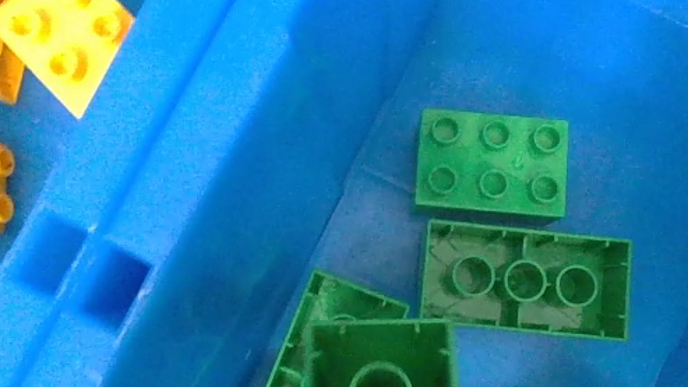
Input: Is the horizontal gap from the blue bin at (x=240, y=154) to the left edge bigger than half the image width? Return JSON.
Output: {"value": "no"}
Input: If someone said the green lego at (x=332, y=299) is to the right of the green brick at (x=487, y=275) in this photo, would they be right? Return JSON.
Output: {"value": "no"}
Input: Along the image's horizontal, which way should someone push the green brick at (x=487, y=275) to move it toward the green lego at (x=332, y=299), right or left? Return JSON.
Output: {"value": "left"}
